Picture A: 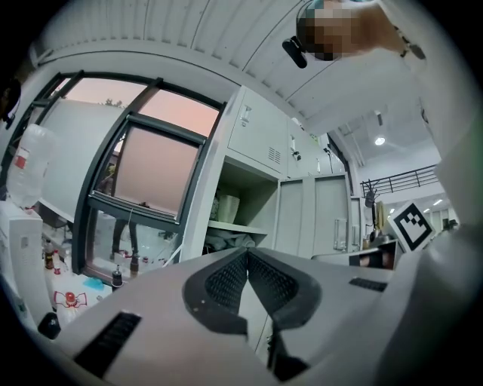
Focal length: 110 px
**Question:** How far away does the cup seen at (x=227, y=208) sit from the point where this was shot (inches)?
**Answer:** Approx. 16.3 inches

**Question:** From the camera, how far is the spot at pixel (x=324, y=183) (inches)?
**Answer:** Approx. 13.7 inches

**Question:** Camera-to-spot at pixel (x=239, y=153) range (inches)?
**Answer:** Approx. 15.2 inches

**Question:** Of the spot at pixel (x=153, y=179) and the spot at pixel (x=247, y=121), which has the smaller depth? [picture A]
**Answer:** The spot at pixel (x=247, y=121)

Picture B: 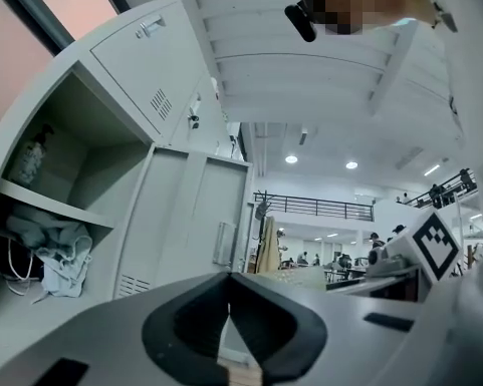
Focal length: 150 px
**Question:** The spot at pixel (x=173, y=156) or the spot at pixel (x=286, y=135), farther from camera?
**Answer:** The spot at pixel (x=286, y=135)

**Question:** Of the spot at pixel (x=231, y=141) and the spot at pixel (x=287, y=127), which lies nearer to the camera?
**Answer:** The spot at pixel (x=231, y=141)

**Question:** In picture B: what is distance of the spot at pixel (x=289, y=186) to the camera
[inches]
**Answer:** Approx. 268.7 inches

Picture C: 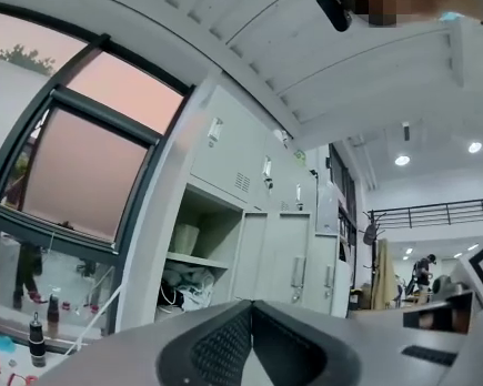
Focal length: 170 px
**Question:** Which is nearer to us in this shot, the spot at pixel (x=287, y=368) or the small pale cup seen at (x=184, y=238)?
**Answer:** The spot at pixel (x=287, y=368)

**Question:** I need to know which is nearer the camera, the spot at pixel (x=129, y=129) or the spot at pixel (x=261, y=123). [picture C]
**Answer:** The spot at pixel (x=261, y=123)

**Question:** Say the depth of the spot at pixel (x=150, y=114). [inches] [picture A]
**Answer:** Approx. 34.4 inches

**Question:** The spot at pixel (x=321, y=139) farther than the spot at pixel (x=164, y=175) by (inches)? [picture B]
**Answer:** Approx. 172.2 inches

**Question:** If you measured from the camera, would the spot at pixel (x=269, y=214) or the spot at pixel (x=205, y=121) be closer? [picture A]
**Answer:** The spot at pixel (x=269, y=214)

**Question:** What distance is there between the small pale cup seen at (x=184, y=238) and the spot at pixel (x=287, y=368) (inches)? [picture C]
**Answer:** Approx. 20.9 inches

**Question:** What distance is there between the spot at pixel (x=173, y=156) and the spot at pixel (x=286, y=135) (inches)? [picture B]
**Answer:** Approx. 205.3 inches

